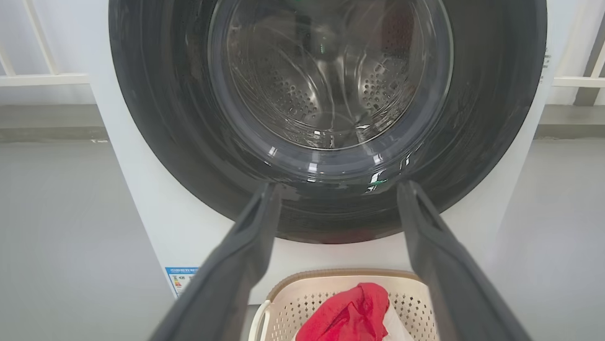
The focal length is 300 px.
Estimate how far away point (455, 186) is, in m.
0.41
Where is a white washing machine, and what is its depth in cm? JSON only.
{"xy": [237, 13], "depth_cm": 35.7}
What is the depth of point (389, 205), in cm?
42.9
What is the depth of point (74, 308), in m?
0.61
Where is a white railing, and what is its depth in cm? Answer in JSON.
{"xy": [56, 77], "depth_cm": 118.1}
